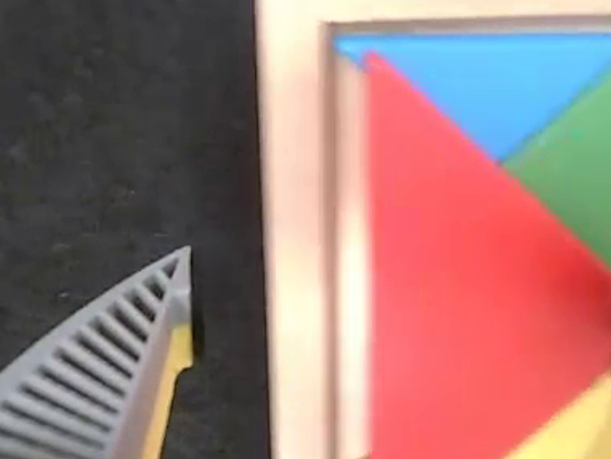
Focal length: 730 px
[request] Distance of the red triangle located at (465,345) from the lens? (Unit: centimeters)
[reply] 13.4 centimeters
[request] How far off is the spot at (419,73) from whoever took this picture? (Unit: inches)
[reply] 4.6 inches
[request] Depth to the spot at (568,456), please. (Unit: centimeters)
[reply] 15.1 centimeters
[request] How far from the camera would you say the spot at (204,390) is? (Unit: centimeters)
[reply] 14.9 centimeters
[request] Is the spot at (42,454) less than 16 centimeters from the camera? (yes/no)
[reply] Yes
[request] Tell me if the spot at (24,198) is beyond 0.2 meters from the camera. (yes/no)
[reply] No
